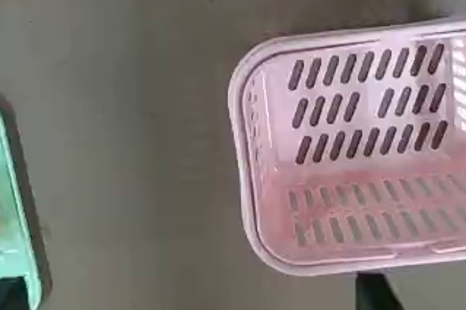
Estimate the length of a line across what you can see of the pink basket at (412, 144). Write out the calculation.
Physical size ≈ 19.6 cm
Edges: (400, 26), (424, 262)
Size in pixels = √((424 − 400)² + (262 − 26)²) = 237 px
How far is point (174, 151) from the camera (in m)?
0.613
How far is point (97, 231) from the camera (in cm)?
63.5
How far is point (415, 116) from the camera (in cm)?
59.5
